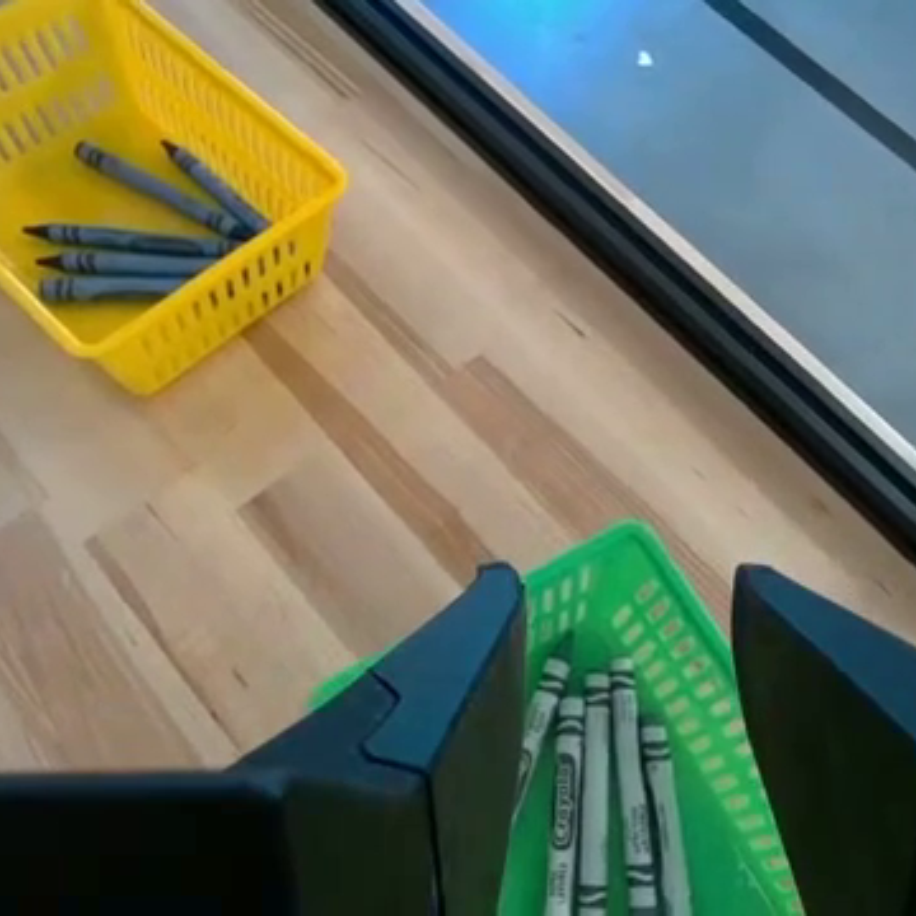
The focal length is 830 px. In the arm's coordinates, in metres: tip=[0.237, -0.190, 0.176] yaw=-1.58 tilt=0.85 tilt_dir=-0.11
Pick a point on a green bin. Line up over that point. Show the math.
Green bin: pixel (662, 634)
Where the gripper would land: (527, 775)
Error right in the picture ~ 0.040 m
Error up in the picture ~ 0.040 m
Picture right, in the arm's axes = (cos(yaw), sin(yaw)) = (cos(-1.58), sin(-1.58)) = (-0.009, -1.000)
Picture up, in the arm's axes = (-sin(yaw), cos(yaw)) = (1.000, -0.009)
Move = error right * picture right + error up * picture up = 0.040 * (-0.009, -1.000) + 0.040 * (1.000, -0.009) = (0.040, -0.040) m
New position = tip + move = (0.237, -0.190) + (0.040, -0.040) = (0.277, -0.230) m
Distance to move = sqrt(0.040**2 + (-0.040)**2) = 0.057 m
Lined up before moving (within 0.02 m)? 0.057 >= 0.02, so no
